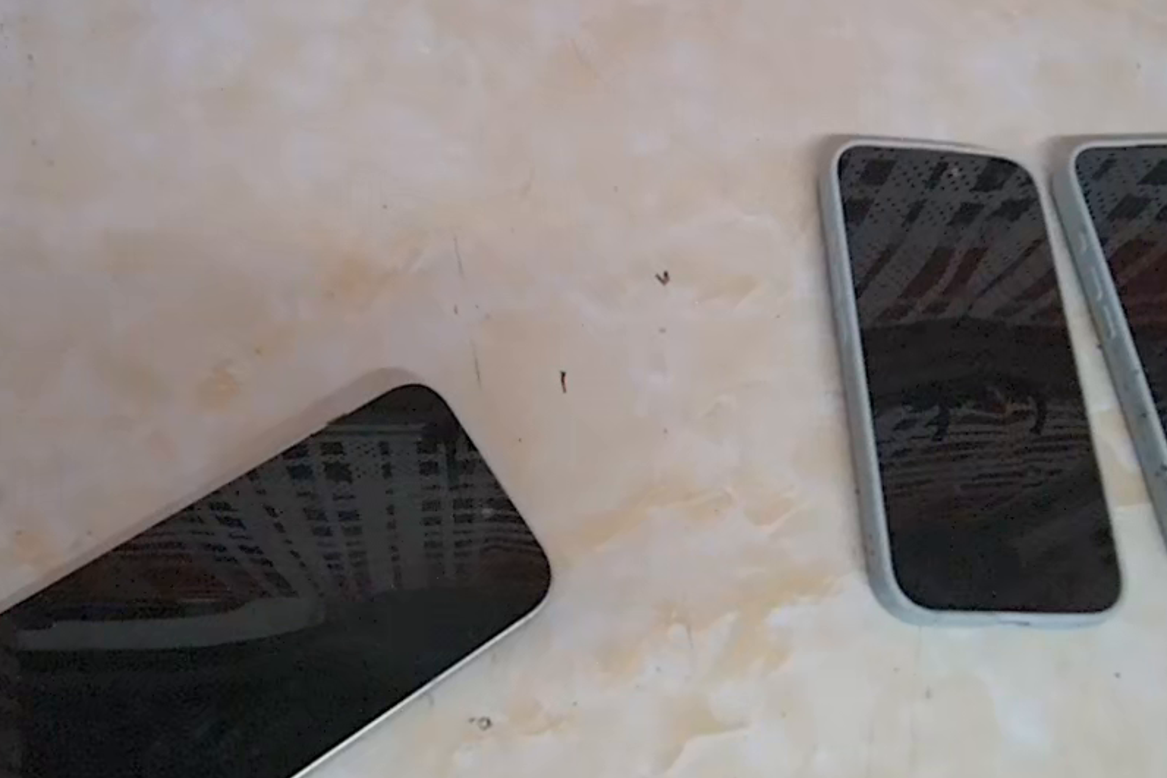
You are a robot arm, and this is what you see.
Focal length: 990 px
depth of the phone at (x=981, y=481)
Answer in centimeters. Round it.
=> 29 cm
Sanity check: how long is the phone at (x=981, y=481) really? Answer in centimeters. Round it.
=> 15 cm
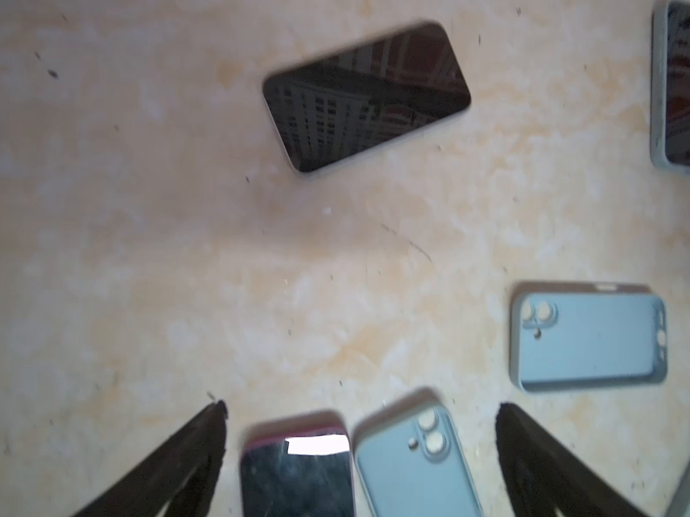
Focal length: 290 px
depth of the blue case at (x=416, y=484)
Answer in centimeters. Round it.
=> 21 cm
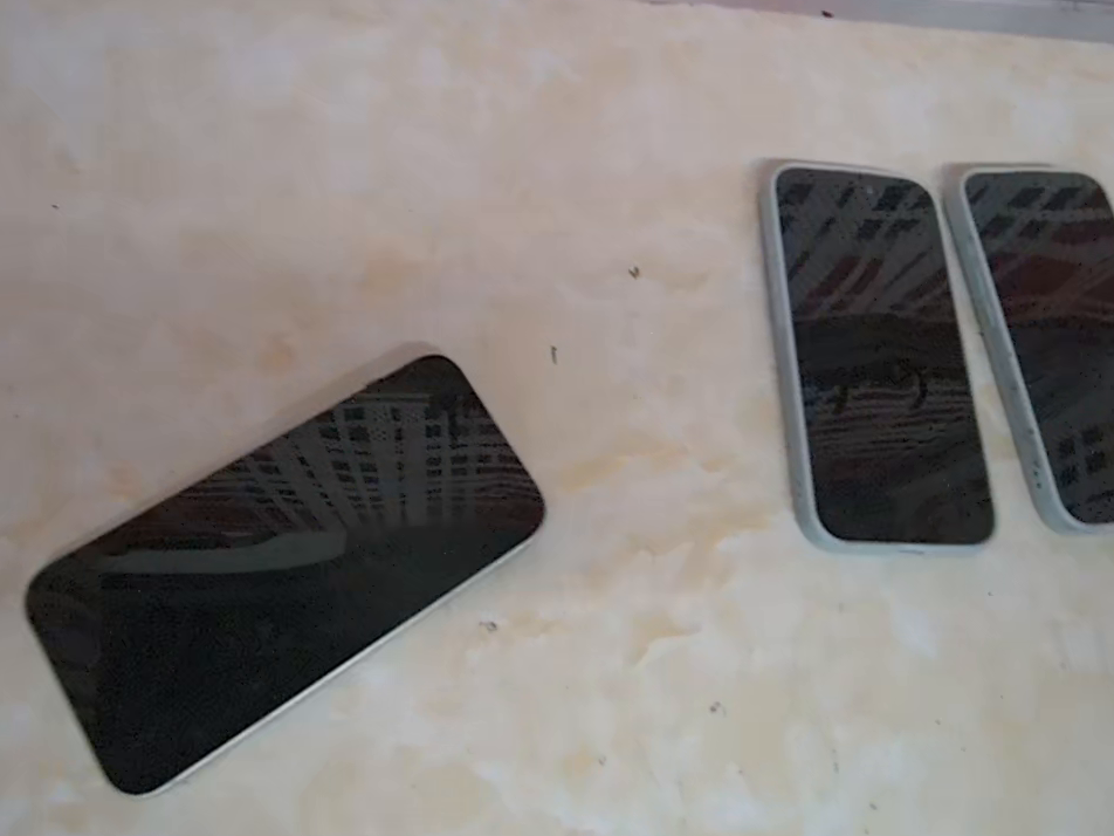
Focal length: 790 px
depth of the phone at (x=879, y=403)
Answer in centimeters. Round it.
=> 29 cm
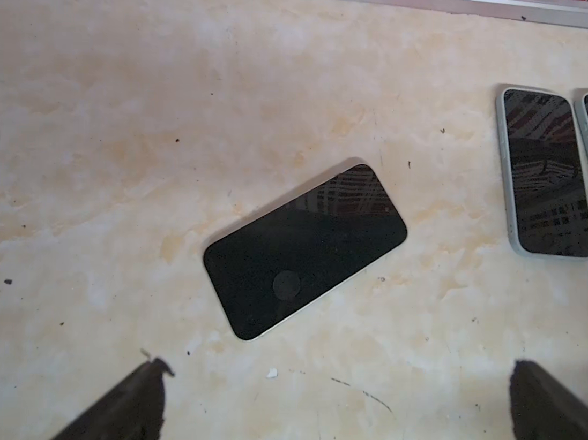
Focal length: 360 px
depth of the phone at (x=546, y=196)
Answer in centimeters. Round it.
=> 32 cm
